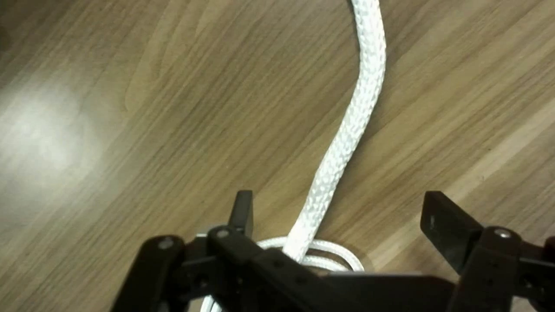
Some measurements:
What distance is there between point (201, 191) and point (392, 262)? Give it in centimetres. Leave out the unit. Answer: 12.4
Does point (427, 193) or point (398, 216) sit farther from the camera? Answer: point (398, 216)
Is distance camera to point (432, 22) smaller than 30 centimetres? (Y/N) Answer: Y
